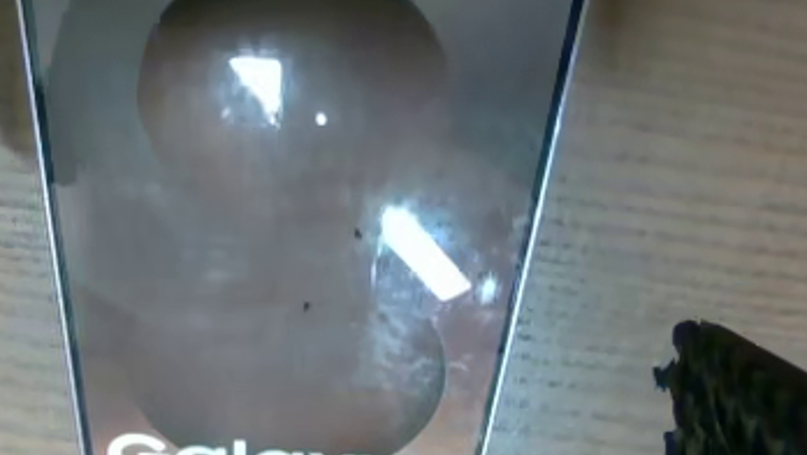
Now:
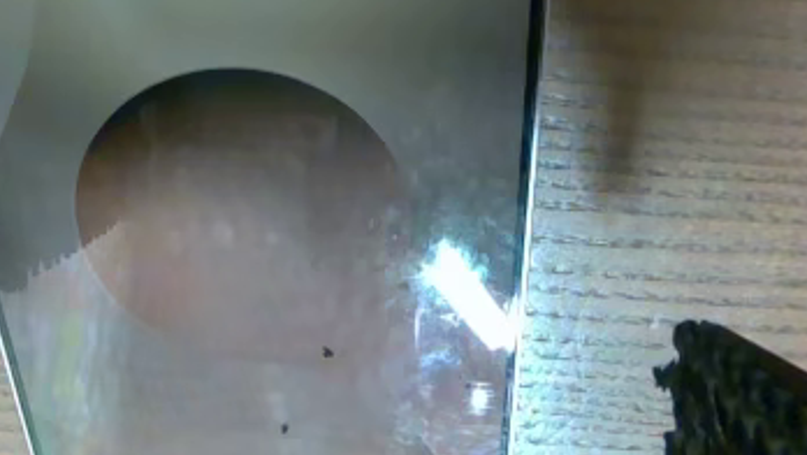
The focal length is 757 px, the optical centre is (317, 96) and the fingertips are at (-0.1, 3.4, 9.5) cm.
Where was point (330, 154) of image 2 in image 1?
[383, 47]
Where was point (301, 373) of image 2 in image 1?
[329, 252]
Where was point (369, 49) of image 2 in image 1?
out of view
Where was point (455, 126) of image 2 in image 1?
[505, 33]
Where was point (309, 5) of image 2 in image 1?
out of view
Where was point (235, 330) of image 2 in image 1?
[272, 205]
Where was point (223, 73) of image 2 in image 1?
out of view
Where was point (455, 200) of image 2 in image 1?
[495, 102]
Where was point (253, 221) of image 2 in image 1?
[301, 107]
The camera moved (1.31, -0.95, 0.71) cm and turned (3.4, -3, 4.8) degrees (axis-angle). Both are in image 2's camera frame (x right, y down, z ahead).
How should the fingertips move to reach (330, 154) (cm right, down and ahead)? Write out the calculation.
Same point in image 1: (383, 47)
Lens distortion: small
Corrected for the turn = (383, 47) rotated by (-3.4, 3, -4.8) degrees = (420, 85)
Shift in x = 420 - 330 = 90 px
Pixels from centre = 420 - 317 = 103 px
Depth = (focal length * move right - pixels from centre * move ahead) / shift = (757 * 1.31 - 103 * 0.71) / 90 = (991.67 - 73.13) / 90 = 918.54 / 90 = 10.2 cm
Right of the camera = (x - centre x) * depth / focal length = (330 - 317) * 10.2 / 757 = 0.2 cm
Down from the camera = (y - centre y) * depth / focal length = (154 - 96) * 10.2 / 757 = 0.8 cm
From the fingertips = (right, down, depth) - fingertips = (0.2, 0.8, 10.2) - (-0.1, 3.4, 9.5) = (0.3, -2.6, 0.7) cm
Between the fingers? no
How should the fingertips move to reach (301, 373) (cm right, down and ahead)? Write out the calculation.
Same point in image 1: (329, 252)
Lens distortion: small
Corrected for the turn = (329, 252) rotated by (-3.4, 3, -4.8) degrees = (384, 297)
Shift in x = 384 - 301 = 83 px
Pixels from centre = 384 - 317 = 67 px
Depth = (focal length * move right - pixels from centre * move ahead) / shift = (757 * 1.31 - 67 * 0.71) / 83 = (991.67 - 47.57) / 83 = 944.1 / 83 = 11.4 cm
Right of the camera = (x - centre x) * depth / focal length = (301 - 317) * 11.4 / 757 = -0.2 cm
Down from the camera = (y - centre y) * depth / focal length = (373 - 96) * 11.4 / 757 = 4.2 cm
From the fingertips = (right, down, depth) - fingertips = (-0.2, 4.2, 11.4) - (-0.1, 3.4, 9.5) = (-0.1, 0.8, 1.9) cm
Between the fingers? maybe
